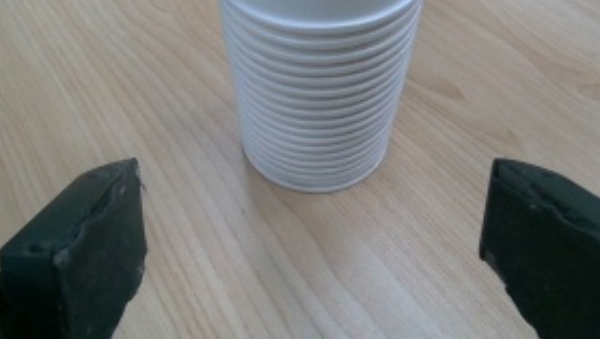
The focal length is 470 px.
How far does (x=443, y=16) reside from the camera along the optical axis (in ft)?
0.932

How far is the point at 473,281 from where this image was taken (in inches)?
7.63

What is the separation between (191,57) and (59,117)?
7.9cm

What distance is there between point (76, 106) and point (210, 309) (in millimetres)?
137

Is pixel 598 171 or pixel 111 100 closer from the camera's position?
pixel 598 171

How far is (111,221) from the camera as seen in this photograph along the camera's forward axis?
79 mm

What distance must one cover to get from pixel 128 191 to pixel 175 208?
12.9cm

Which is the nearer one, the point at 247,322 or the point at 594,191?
the point at 247,322

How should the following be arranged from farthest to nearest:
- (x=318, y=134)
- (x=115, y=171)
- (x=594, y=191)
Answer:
(x=594, y=191) → (x=318, y=134) → (x=115, y=171)

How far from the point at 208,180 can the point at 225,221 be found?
24 mm

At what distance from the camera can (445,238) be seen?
0.204 metres

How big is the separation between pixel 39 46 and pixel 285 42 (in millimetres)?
203

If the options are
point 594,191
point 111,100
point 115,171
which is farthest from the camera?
point 111,100

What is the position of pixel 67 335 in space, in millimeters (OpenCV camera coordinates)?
(-33, 24, 65)

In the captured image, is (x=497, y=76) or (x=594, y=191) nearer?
(x=594, y=191)

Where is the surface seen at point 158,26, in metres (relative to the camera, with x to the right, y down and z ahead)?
(-0.087, -0.087, 0.281)

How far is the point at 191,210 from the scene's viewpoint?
212mm

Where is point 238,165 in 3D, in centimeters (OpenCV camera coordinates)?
(-3.0, -0.2, 22.5)

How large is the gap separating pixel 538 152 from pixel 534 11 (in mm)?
106

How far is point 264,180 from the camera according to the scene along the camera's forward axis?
0.723 ft

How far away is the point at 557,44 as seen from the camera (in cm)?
27.0

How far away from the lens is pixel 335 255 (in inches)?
7.87

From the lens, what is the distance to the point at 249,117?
7.59 inches
